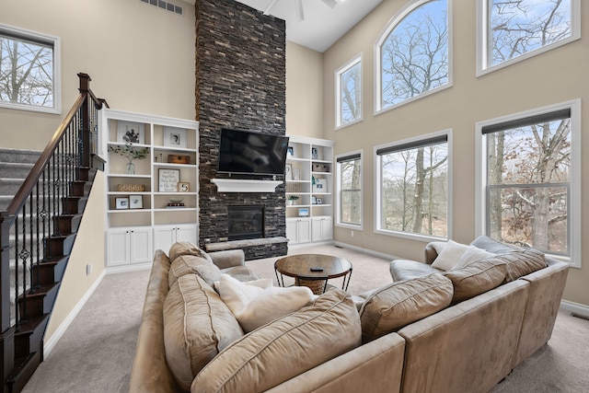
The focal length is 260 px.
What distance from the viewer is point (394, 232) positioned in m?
4.90

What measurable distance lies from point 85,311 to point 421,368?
3.29 metres

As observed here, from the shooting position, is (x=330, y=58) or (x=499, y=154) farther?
(x=330, y=58)

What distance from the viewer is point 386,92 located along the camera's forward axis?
16.9 ft

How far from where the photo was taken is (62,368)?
6.31ft

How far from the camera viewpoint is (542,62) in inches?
121

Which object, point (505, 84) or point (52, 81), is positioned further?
point (52, 81)

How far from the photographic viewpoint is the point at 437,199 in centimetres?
435

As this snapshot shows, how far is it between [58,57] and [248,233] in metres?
4.19

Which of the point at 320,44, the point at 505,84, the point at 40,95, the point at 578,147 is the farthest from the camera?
the point at 320,44

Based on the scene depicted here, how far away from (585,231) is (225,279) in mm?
3723

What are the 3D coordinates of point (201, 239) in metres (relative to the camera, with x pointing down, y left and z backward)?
(0.80, 1.73, -4.86)

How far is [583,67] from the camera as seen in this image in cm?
278

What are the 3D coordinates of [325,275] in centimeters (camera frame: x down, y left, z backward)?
(77, -30, -254)

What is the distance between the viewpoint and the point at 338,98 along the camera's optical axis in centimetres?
636

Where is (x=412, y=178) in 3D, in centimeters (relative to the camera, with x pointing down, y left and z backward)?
(-33, -215, -478)

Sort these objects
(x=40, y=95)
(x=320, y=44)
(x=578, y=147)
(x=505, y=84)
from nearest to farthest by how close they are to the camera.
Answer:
(x=578, y=147) < (x=505, y=84) < (x=40, y=95) < (x=320, y=44)

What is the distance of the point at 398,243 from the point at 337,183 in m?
2.15

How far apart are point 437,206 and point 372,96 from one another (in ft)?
8.30

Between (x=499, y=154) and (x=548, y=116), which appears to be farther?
(x=499, y=154)

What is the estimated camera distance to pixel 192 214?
16.7 feet

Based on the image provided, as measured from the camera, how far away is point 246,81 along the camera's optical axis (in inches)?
210

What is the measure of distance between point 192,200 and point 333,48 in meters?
4.90
